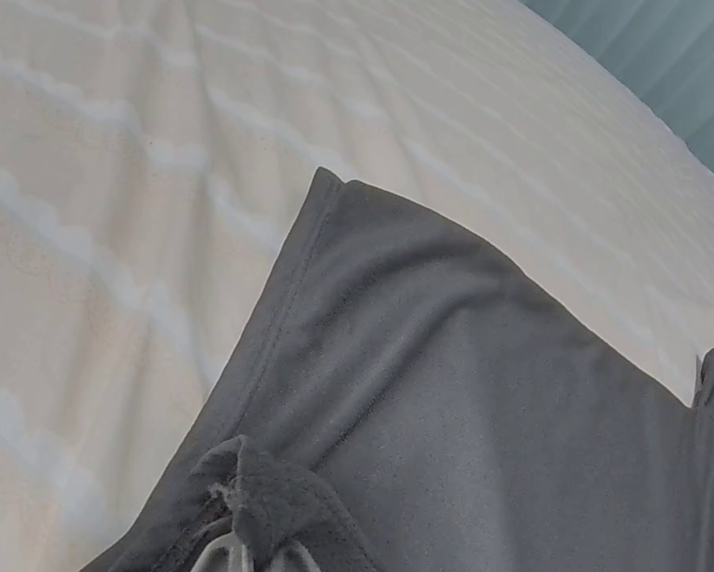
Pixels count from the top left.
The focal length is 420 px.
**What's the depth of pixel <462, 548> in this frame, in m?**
0.171 m

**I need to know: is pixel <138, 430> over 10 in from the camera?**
nope

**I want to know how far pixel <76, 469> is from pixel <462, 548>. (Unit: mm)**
168 mm

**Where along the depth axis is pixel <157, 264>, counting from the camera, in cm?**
17.5 cm

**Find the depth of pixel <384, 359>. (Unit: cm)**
19.8 cm

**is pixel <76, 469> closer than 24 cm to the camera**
yep

